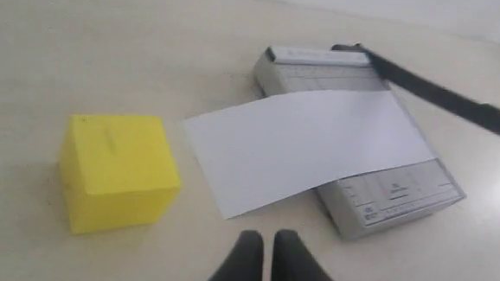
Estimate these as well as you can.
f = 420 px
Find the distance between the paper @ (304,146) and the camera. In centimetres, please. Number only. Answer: 41.9
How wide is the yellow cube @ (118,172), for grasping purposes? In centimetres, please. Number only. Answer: 8.2
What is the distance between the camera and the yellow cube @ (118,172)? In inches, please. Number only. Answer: 10.9
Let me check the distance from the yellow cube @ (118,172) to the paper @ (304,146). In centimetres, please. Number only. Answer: 19.4
